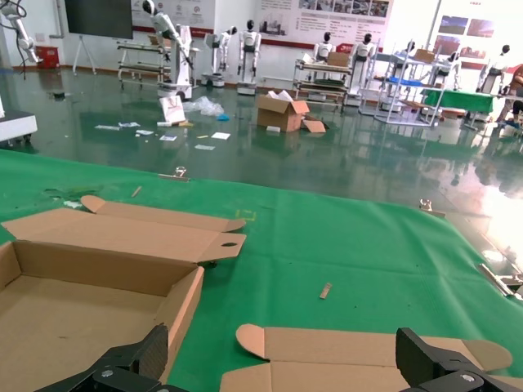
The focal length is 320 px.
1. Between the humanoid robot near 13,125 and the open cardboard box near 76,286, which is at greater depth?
the humanoid robot
